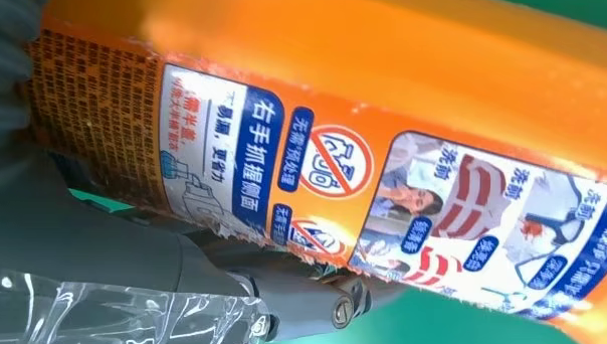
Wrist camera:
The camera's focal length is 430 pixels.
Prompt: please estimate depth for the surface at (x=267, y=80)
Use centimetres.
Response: 8.2 centimetres from the camera.

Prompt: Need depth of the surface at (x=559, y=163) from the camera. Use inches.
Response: It's roughly 3.0 inches from the lens.

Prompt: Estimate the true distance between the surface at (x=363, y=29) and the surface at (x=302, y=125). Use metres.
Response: Around 0.021 metres, point to point.

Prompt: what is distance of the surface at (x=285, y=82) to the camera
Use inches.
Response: 3.2 inches, roughly.

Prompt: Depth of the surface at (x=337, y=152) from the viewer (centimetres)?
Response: It's roughly 8.5 centimetres from the lens.

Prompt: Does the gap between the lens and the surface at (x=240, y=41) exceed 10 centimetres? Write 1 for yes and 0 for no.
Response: 0

